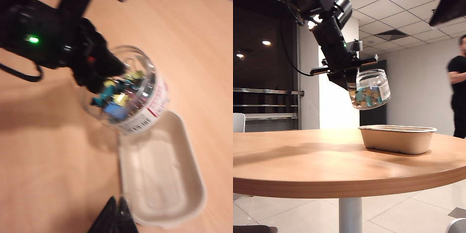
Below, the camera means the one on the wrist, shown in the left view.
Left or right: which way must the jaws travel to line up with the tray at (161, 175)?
For the tray at (161, 175), it's right.
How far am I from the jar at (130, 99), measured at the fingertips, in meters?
Close to 0.179m.
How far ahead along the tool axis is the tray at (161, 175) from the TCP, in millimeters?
Around 203mm to go.
